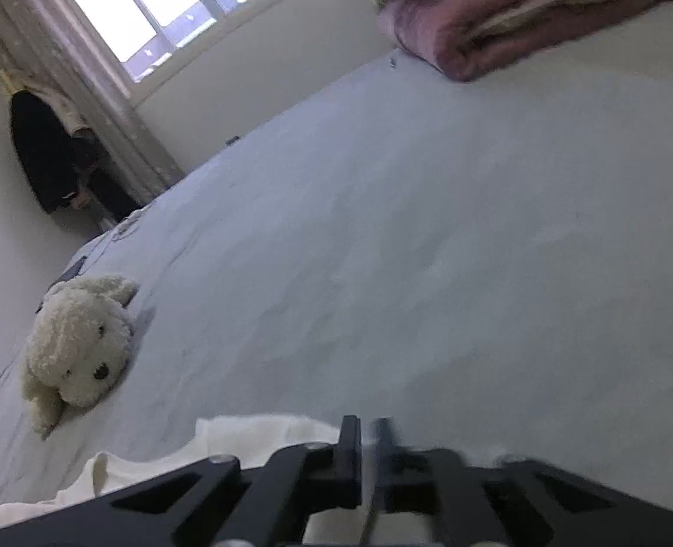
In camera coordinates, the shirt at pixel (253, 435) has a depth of 0.222 metres.
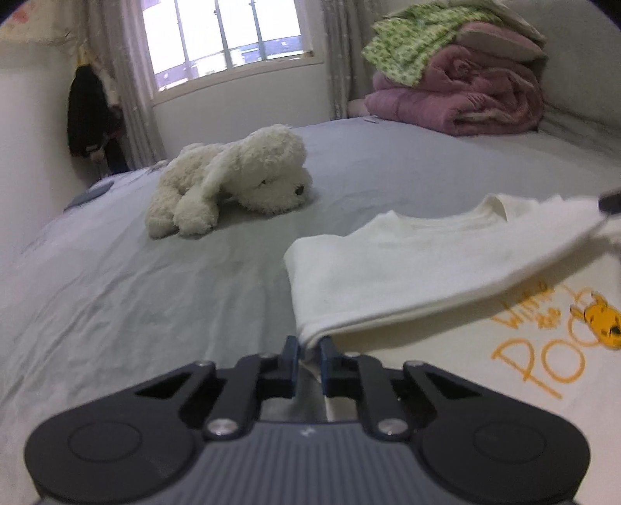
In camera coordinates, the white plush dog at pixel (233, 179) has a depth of 0.357 metres.
